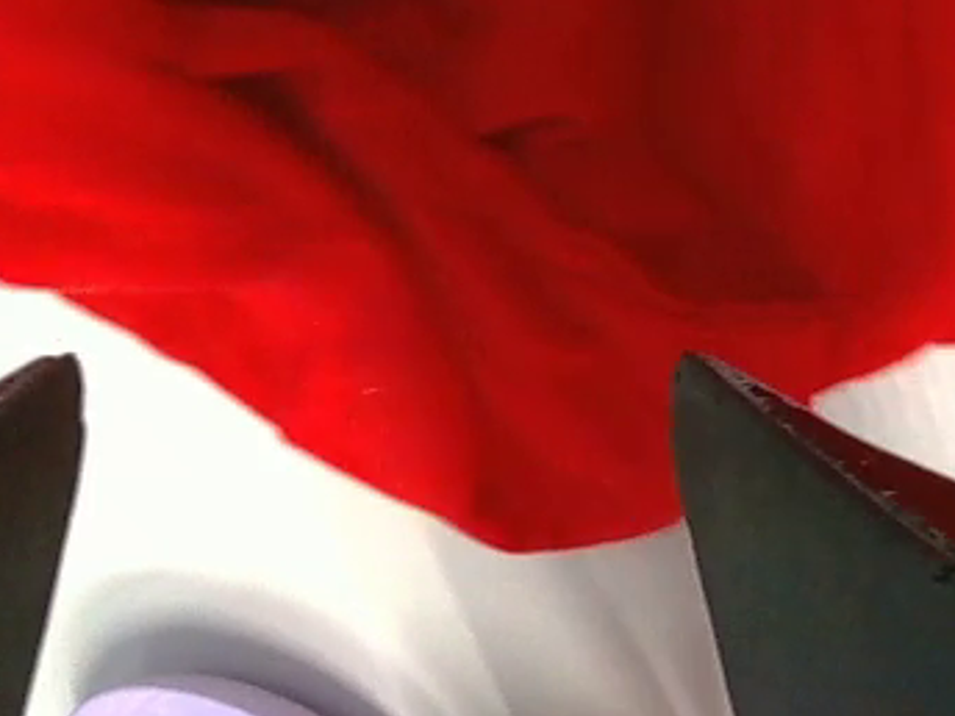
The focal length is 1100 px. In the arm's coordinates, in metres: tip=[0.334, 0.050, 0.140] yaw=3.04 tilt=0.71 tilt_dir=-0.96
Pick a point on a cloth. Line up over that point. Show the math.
Cloth: pixel (459, 6)
Where the gripper would land: (600, 174)
Error right in the picture ≈ -0.030 m
Error up in the picture ≈ 0.032 m
Picture right, in the arm's axes = (cos(yaw), sin(yaw)) = (cos(3.04), sin(3.04)) = (-0.995, 0.101)
Picture up, in the arm's axes = (-sin(yaw), cos(yaw)) = (-0.101, -0.995)
Move = error right · picture right + error up · picture up = -0.030 · (-0.995, 0.101) + 0.032 · (-0.101, -0.995) = (0.027, -0.035) m
Goal = tip + move = (0.334, 0.050) + (0.027, -0.035) = (0.361, 0.015) m
Length of the move = √(0.027² + (-0.035)²) = 0.044 m
Already lined up (within 0.02 m)? 0.044 ≥ 0.02, so no
